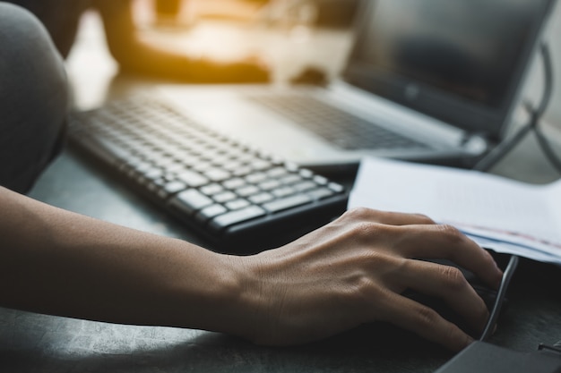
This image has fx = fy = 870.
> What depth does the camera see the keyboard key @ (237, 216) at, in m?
0.654 metres
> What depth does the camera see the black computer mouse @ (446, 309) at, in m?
0.592 metres
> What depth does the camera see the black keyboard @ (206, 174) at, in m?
0.720 metres
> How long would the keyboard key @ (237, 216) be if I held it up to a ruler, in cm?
4.2 centimetres
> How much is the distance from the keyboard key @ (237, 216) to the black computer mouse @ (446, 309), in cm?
16.9 centimetres
